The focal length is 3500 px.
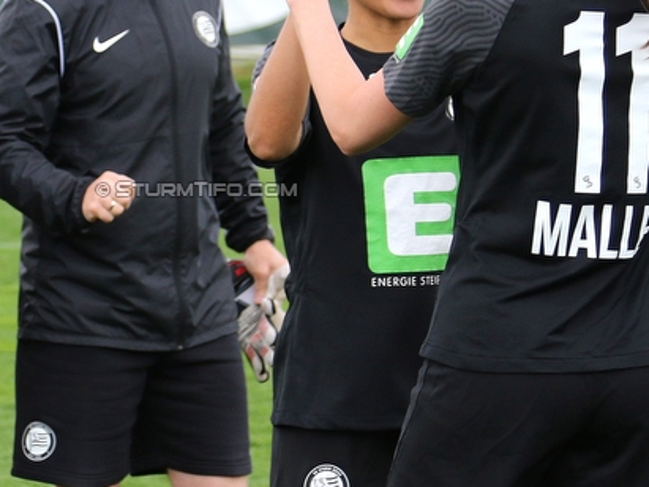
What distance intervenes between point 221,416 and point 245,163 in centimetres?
81

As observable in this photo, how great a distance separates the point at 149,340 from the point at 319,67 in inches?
96.6

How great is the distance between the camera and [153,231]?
793 cm

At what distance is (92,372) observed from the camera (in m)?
7.87

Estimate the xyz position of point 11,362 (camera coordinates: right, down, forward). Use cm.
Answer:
(-138, 53, 1541)

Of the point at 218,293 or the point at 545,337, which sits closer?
the point at 545,337

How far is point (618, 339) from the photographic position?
5264mm

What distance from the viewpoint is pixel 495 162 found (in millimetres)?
5238

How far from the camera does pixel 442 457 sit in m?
5.28

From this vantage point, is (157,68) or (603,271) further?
(157,68)

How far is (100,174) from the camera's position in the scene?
7.80 meters

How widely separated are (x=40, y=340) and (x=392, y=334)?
5.35ft

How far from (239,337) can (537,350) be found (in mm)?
3227

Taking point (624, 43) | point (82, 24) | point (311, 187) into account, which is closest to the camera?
point (624, 43)

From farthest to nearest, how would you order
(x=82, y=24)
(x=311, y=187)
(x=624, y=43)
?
(x=82, y=24) → (x=311, y=187) → (x=624, y=43)

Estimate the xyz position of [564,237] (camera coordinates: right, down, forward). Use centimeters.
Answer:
(35, -1, 519)

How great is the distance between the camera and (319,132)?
6552mm

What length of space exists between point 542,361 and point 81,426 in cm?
279

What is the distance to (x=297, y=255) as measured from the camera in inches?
265

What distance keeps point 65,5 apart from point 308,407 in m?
1.67

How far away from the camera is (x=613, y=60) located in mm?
5120

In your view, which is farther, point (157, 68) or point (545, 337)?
point (157, 68)

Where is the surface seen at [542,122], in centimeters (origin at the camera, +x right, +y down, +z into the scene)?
(32, -18, 513)
